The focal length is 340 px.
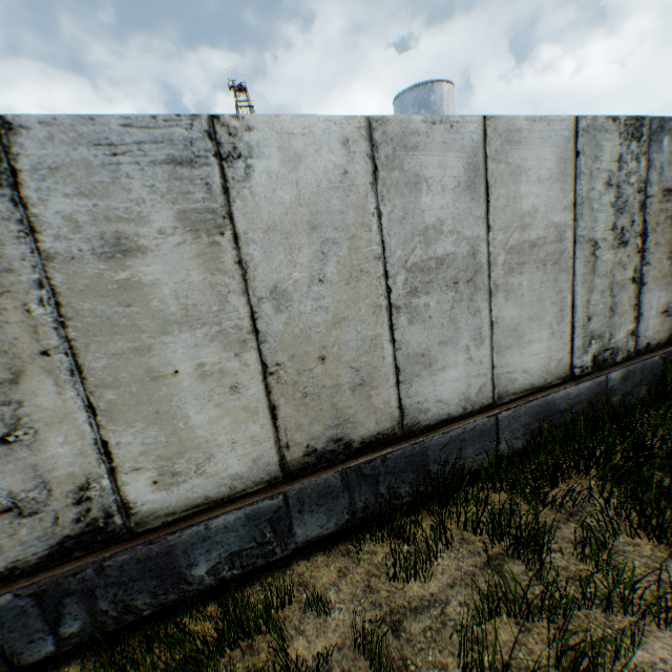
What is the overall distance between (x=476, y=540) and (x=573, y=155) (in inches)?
159

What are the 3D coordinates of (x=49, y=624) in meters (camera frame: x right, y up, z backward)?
(-2.10, -2.12, -2.47)

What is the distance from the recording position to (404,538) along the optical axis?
318cm

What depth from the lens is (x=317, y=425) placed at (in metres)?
3.03

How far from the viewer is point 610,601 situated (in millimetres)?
2365

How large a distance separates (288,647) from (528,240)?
422cm

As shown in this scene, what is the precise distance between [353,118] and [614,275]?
3.74m

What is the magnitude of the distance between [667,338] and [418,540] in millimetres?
4631

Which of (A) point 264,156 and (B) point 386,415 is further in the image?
(B) point 386,415

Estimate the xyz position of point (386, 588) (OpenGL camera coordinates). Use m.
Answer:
(0.43, -2.12, -2.81)

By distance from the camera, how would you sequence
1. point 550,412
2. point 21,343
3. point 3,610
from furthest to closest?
point 550,412
point 3,610
point 21,343

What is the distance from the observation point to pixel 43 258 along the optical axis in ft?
7.00

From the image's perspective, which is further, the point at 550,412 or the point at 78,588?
the point at 550,412

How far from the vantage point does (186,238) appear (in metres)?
2.40

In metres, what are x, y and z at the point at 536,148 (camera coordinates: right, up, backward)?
(2.02, 1.89, -3.39)

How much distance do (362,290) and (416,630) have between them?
2644 millimetres

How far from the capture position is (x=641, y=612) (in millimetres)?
2309

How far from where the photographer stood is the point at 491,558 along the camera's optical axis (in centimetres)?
295

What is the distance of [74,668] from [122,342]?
2.53 m

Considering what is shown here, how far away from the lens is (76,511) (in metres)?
2.44

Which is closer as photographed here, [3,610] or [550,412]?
[3,610]

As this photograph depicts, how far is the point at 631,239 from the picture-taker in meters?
4.14

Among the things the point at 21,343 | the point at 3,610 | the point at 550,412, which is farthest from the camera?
the point at 550,412
